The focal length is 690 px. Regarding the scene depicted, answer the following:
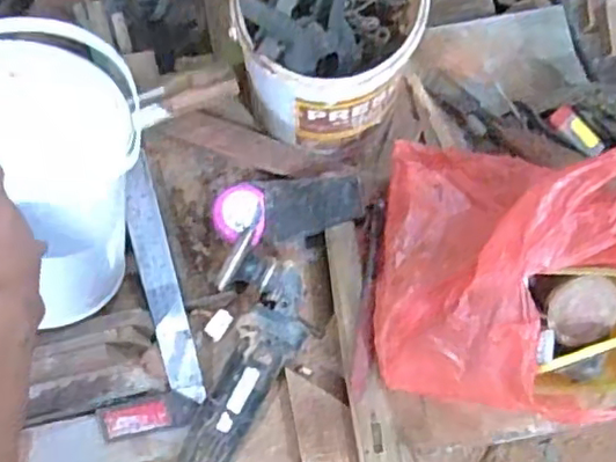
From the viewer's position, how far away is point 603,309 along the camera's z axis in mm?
701

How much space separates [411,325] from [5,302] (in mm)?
370

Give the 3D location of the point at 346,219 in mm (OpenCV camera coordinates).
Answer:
(44, -9, 785)

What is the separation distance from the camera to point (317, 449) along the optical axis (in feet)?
2.411

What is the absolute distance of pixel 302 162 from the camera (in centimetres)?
84.1

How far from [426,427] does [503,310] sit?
208mm

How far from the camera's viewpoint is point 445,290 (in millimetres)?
642

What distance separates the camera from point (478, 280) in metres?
0.623

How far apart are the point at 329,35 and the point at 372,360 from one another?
1.043 feet

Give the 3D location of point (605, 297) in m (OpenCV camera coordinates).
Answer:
(0.301, 0.069, 0.699)

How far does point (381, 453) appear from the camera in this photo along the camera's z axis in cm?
70.6

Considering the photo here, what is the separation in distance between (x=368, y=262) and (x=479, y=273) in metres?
0.159

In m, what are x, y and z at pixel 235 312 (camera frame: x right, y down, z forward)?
(-0.084, 0.096, 0.797)

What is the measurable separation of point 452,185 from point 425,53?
10.77 inches

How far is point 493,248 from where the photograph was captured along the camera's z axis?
2.059ft

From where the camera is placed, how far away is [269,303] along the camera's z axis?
736mm

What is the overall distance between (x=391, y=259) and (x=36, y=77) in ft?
1.196

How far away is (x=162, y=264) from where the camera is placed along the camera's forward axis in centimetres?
75.9
